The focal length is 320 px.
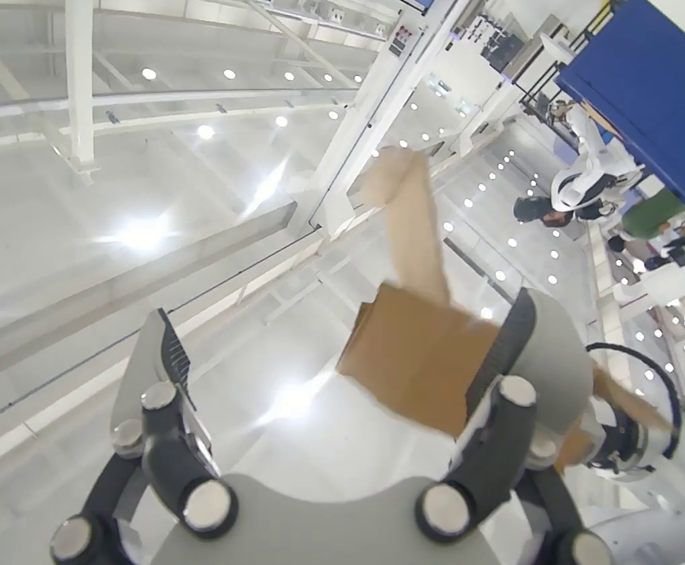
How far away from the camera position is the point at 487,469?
0.216 ft

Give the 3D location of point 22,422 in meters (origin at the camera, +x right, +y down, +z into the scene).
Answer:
(-3.257, 1.433, 2.874)

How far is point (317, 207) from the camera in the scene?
222.59 inches

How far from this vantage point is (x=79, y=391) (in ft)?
10.586

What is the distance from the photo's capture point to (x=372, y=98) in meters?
5.593

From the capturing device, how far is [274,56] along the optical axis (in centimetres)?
614.5

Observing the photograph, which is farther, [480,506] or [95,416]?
[95,416]

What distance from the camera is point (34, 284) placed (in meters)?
3.303

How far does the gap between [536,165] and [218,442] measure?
8.066m

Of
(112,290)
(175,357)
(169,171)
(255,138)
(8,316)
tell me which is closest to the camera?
(175,357)

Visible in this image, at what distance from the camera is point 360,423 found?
4.089 meters

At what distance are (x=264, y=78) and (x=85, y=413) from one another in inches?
236.13

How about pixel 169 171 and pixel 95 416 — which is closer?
pixel 95 416

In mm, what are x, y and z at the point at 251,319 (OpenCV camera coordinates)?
(-1260, 543, 4661)

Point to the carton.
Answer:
[420, 366]

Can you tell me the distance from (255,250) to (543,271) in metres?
5.435

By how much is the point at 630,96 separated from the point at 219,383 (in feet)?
14.342

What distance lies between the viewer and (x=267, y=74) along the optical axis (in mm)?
5911
